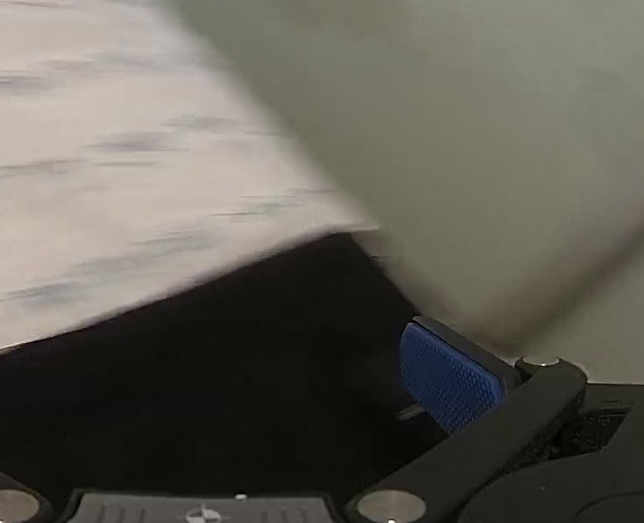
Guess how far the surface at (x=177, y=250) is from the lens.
12.5 inches

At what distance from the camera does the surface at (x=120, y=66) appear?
14.7 inches

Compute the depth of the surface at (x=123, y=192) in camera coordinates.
12.6 inches

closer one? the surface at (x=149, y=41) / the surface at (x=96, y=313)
the surface at (x=96, y=313)

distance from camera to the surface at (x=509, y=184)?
24.4 inches

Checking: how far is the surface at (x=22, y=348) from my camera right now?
9.3 inches

